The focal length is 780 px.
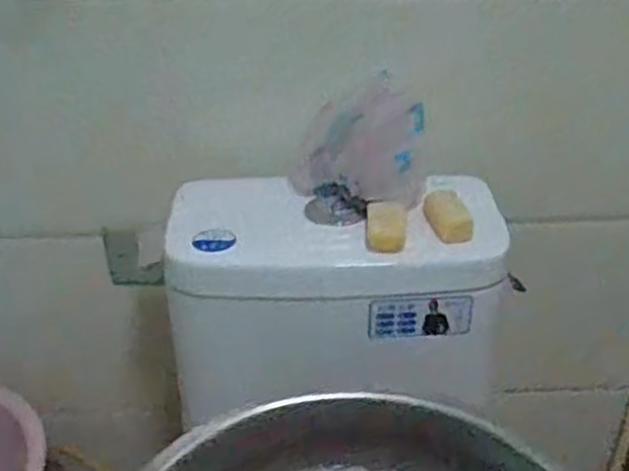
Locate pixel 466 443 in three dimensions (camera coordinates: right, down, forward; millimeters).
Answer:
(148, 202, 752)

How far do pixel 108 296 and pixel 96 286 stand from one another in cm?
2.4

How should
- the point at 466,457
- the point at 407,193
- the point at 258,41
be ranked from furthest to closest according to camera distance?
1. the point at 258,41
2. the point at 407,193
3. the point at 466,457

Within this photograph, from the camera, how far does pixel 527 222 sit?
3.960ft

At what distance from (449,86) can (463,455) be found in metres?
0.635

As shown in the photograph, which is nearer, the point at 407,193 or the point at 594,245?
the point at 407,193

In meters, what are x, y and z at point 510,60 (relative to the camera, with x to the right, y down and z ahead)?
(0.292, -0.261, 1.147)

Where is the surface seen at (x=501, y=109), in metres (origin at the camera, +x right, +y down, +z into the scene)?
(0.288, -0.195, 1.189)

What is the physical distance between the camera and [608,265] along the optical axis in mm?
1161

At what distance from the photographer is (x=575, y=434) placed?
1291mm

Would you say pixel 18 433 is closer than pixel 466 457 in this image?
No

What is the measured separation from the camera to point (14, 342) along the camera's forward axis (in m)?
1.187

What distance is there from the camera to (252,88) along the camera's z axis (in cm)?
112.3

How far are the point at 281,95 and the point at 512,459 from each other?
651mm

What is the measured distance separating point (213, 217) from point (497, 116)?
21.51 inches

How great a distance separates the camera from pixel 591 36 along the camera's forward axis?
106.5 centimetres

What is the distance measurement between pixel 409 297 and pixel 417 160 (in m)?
0.159

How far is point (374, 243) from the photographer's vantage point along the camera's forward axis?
807 millimetres

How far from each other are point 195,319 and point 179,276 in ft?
0.260

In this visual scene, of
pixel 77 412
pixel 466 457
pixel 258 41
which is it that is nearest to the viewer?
pixel 466 457

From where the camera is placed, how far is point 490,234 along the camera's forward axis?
81.3cm

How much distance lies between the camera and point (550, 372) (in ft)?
4.164
